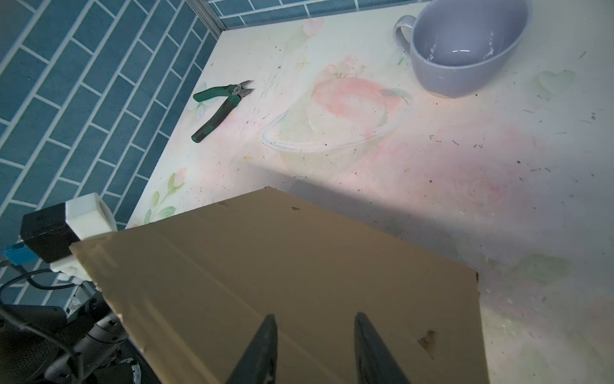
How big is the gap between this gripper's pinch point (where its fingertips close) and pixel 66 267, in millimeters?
223

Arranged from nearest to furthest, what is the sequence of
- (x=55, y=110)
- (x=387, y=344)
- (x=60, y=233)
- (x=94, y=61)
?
(x=387, y=344), (x=60, y=233), (x=55, y=110), (x=94, y=61)

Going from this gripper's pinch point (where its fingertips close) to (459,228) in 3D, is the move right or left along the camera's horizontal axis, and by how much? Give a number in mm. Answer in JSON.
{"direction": "right", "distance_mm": 181}

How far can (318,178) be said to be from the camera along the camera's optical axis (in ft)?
1.19

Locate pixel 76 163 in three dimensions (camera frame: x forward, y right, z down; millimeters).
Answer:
(484, -524, -76)

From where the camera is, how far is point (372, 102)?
0.36 m

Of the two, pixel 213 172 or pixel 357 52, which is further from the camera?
pixel 213 172

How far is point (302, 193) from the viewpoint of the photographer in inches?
14.34

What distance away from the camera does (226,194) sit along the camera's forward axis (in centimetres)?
43.3

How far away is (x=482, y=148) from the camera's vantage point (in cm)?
27.9

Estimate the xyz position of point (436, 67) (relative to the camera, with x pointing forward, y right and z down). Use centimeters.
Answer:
(25.4, 15.0, -14.4)

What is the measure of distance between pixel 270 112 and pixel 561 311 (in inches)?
19.41

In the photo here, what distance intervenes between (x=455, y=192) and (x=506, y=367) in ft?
0.58

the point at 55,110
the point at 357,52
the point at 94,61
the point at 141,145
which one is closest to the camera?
the point at 357,52

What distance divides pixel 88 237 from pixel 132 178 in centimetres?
49.4

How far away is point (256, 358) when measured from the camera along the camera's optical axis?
69 millimetres

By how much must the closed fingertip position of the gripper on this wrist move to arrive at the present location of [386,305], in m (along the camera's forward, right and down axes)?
(0.063, 0.055, 0.022)

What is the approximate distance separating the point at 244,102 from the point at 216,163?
148mm

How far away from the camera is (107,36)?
1.590 feet

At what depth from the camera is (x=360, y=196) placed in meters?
0.32

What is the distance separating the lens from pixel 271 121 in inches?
17.54

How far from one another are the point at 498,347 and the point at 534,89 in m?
0.29

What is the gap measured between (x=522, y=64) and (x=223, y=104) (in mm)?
527

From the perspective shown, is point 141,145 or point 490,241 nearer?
point 490,241

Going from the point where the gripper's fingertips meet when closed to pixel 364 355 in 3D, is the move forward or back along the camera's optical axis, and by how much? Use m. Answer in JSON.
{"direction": "back", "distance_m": 0.021}

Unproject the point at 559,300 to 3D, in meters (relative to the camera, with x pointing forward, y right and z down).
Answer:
(0.213, 0.247, 0.093)

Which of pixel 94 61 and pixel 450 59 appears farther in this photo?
pixel 94 61
